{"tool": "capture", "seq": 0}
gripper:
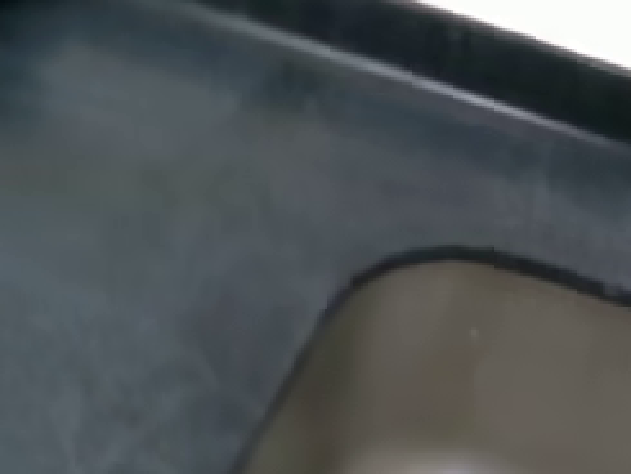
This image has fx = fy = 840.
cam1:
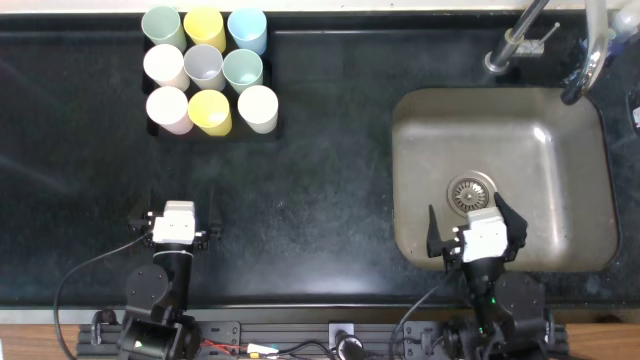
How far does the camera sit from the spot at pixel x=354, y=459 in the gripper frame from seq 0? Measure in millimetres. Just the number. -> 346
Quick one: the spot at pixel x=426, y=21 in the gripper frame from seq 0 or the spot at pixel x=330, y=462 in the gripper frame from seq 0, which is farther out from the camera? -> spot at pixel x=426, y=21 in the gripper frame from seq 0
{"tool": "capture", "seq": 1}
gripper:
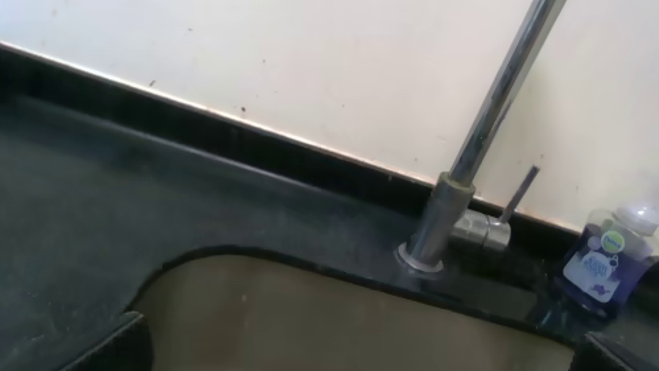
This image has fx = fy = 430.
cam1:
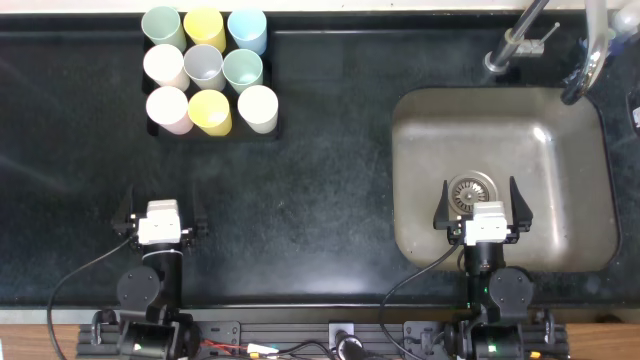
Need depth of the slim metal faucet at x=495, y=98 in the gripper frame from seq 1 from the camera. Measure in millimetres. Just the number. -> 334
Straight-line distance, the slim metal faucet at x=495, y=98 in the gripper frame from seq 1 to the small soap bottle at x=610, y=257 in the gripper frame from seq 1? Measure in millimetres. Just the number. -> 214
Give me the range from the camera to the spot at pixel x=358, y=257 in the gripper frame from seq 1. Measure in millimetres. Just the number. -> 375
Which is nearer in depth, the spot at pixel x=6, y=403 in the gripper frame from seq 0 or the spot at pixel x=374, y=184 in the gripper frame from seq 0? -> spot at pixel x=6, y=403 in the gripper frame from seq 0
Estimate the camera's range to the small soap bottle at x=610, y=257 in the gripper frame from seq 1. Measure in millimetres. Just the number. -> 402
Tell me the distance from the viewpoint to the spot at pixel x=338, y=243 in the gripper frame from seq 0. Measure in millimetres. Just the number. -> 379
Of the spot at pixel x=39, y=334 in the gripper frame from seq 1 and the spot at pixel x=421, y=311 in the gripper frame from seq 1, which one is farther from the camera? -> spot at pixel x=421, y=311 in the gripper frame from seq 1
